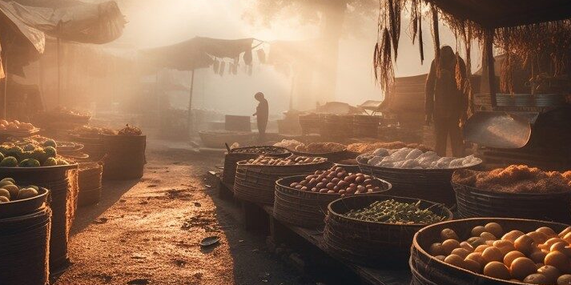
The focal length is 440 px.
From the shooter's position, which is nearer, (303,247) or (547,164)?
(303,247)

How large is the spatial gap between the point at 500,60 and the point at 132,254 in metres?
13.3

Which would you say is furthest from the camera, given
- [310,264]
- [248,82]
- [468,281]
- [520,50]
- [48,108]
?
[248,82]

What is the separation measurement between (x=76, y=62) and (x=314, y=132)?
13.6m

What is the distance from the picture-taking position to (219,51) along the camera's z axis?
63.4 feet

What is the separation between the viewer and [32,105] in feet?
45.5

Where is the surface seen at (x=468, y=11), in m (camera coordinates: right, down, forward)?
(2.77, -2.00, 6.82)

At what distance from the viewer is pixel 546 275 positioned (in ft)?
8.33

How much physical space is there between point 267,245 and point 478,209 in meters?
2.53

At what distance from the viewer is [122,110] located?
2736 cm

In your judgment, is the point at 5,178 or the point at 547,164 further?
the point at 547,164

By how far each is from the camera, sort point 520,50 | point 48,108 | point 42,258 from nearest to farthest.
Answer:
1. point 42,258
2. point 520,50
3. point 48,108

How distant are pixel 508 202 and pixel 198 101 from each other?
1388 inches

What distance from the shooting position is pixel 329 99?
2203 cm

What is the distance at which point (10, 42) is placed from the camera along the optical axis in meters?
12.4

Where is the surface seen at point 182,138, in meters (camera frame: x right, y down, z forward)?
(-4.92, -0.19, 20.88)

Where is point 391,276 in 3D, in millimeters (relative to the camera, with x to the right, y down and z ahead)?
(788, 1001, 3502)

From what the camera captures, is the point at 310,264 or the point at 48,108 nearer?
the point at 310,264

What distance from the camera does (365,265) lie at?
12.2 feet

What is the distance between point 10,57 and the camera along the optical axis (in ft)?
43.6

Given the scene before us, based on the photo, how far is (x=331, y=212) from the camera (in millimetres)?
4110

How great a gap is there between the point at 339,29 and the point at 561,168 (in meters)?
13.9

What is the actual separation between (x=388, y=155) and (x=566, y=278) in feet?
14.4
